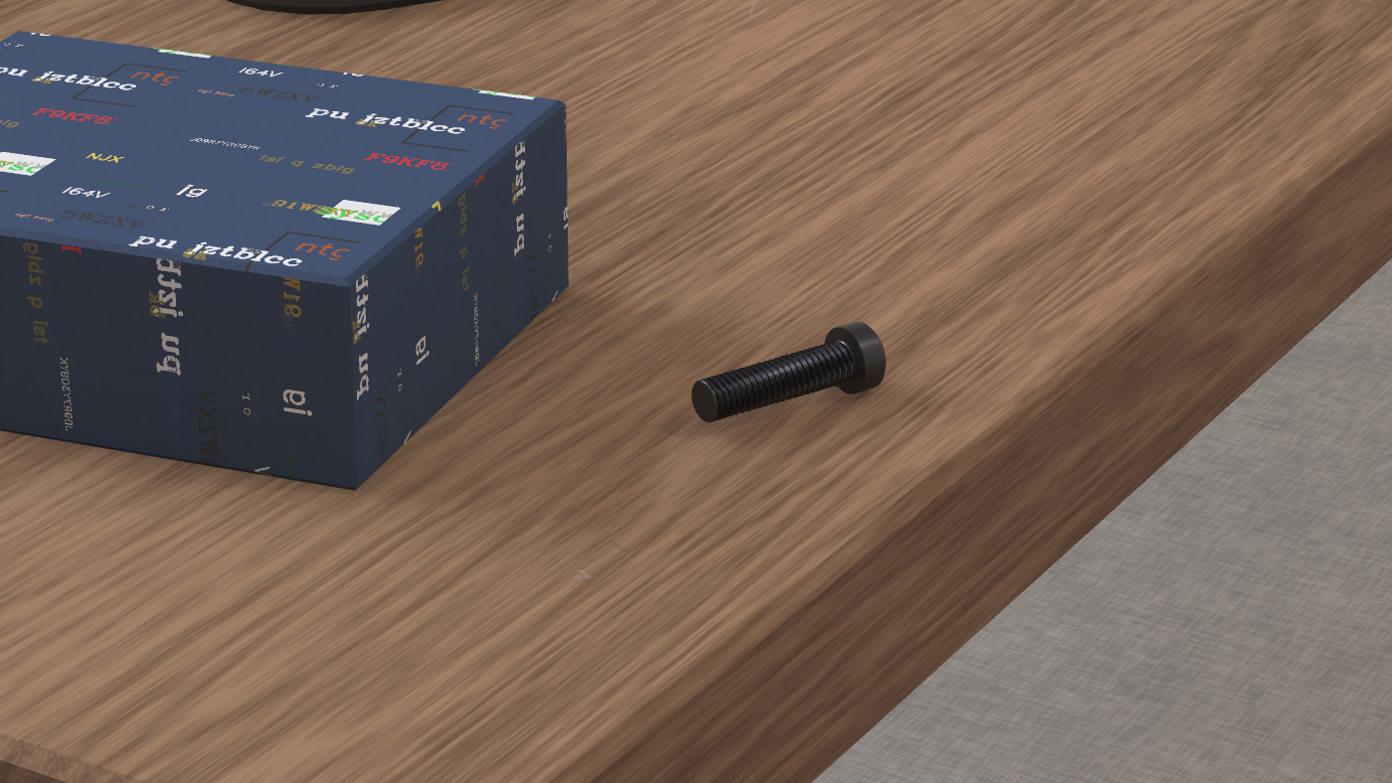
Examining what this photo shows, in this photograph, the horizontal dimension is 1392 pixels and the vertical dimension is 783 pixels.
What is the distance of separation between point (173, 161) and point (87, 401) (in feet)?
0.122

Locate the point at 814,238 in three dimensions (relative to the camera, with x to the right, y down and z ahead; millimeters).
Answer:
(18, -23, 533)

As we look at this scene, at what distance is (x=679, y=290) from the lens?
0.515 metres

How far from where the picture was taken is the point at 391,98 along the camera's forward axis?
1.647 ft

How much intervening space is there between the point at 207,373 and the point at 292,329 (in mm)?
15

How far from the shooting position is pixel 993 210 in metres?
0.544

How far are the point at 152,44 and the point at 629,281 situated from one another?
13.5 cm

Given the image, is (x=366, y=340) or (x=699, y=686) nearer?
(x=699, y=686)

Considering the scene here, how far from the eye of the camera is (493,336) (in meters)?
0.490

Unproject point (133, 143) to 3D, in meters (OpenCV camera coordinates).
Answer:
(-0.077, -0.034, 0.486)

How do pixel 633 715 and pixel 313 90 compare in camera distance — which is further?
pixel 313 90

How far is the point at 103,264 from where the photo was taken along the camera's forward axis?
1.488 ft

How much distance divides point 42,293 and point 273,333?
0.033m

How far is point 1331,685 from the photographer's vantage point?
1712mm

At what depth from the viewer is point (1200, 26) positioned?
2.047 ft

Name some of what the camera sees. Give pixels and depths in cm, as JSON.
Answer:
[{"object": "box", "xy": [261, 252], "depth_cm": 45.0}]

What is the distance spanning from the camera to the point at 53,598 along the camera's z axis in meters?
0.428

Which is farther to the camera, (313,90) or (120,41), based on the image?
(120,41)
